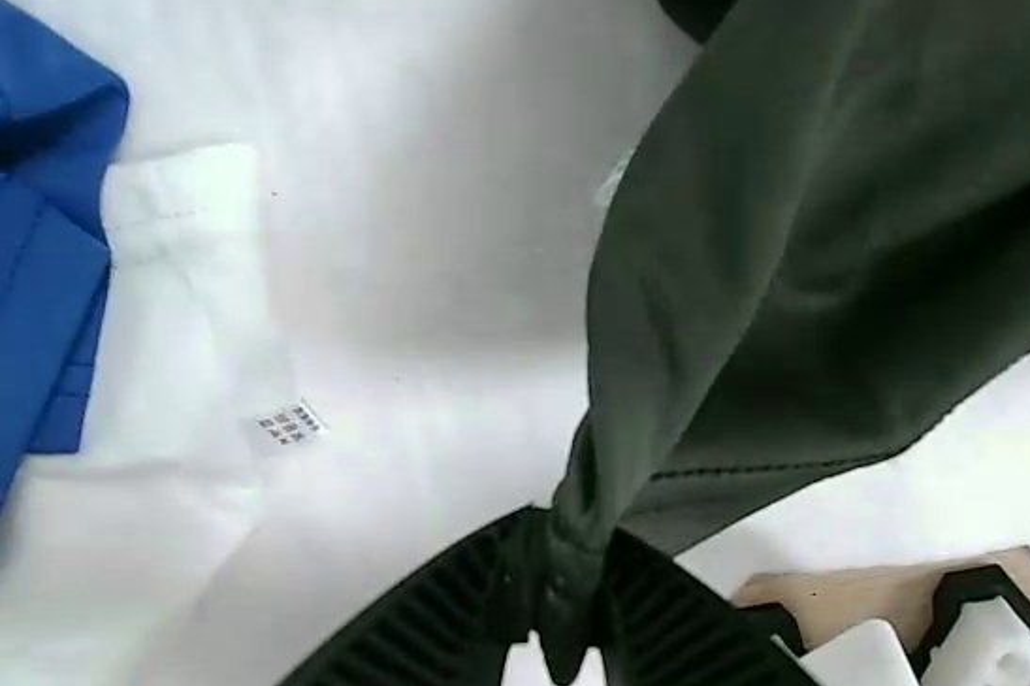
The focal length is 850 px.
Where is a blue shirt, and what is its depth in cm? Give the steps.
Position in the image: (48, 172)
Opposite edges: (64, 40), (64, 453)
Size in the image = 453 - 40 = 413 px
Actual size ≈ 7.6 cm
Distance = focal length * actual size / size in the image = 850 * 7.6 / 413 = 15.6 cm
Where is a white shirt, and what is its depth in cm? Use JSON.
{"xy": [160, 417], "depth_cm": 17.1}
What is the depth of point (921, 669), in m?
0.218
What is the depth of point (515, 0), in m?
0.157
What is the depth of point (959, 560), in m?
0.206
